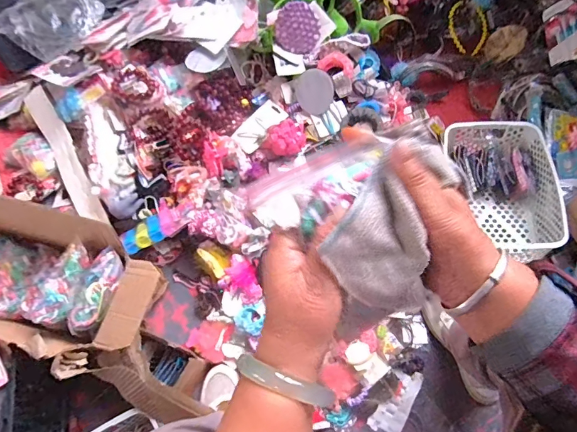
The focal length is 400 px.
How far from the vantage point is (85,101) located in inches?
38.27

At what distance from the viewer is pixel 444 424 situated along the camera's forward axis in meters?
0.706

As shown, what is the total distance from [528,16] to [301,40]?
68.6 cm

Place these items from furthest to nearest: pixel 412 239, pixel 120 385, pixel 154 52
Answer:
pixel 154 52
pixel 120 385
pixel 412 239

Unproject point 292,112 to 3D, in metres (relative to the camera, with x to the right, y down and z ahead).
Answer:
(0.018, -0.234, 0.943)

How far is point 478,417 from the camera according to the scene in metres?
0.683

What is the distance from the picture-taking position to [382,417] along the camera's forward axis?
2.367 feet

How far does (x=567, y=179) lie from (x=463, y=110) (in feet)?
1.173

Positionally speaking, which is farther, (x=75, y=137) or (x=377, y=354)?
(x=75, y=137)

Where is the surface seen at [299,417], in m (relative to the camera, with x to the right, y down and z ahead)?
(0.009, 0.140, 0.268)

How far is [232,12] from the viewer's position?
96.1 centimetres

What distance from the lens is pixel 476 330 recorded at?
29.1 cm

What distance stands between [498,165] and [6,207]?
0.895 meters

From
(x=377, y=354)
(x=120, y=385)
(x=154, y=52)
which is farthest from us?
(x=154, y=52)

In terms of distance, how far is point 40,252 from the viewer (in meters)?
0.766

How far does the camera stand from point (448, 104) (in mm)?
1044

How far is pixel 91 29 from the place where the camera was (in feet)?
3.469

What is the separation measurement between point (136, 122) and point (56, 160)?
218mm

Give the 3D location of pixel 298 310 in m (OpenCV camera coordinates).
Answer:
(0.008, 0.064, 0.266)

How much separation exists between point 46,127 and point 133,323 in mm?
596

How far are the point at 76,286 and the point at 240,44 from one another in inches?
23.92

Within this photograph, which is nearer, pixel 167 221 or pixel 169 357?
pixel 169 357
